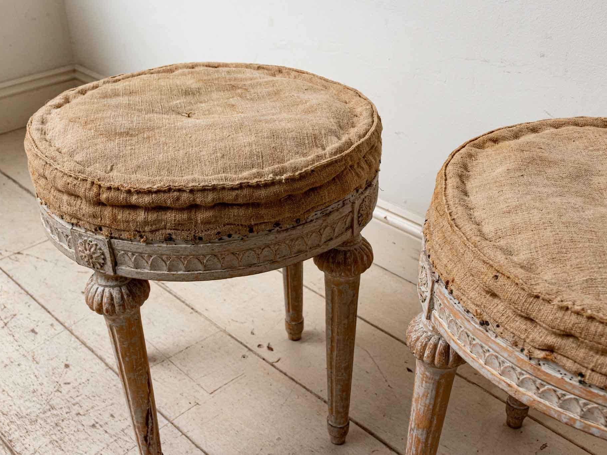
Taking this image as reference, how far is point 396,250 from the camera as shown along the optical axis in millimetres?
1406

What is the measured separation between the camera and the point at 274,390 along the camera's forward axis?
1.10 m

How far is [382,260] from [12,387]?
0.78m

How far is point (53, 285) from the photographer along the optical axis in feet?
4.48

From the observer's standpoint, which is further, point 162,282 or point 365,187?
point 162,282

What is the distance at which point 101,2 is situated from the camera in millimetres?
1942

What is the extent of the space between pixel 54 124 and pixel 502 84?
2.40 feet

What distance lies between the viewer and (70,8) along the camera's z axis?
2088 millimetres

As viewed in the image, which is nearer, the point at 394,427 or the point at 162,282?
the point at 394,427

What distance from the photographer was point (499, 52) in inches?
42.3

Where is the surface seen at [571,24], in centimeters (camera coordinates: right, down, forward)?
(41, -31, 97)

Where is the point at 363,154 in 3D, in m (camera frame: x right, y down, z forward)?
(0.07, -0.09, 0.76)

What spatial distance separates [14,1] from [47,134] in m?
1.46

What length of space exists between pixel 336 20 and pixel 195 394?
78cm

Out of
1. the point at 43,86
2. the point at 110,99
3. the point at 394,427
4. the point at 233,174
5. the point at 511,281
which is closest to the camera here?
the point at 511,281

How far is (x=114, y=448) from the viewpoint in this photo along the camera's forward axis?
3.23 feet

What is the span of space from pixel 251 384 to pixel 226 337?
14cm

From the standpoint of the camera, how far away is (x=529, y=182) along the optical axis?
2.04ft

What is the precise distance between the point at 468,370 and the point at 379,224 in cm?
41

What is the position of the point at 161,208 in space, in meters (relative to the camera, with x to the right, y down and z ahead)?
(-0.15, -0.02, 0.66)

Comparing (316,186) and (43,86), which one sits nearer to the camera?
(316,186)

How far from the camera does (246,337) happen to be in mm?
1217

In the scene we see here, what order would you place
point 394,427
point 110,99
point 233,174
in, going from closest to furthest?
point 233,174 < point 110,99 < point 394,427
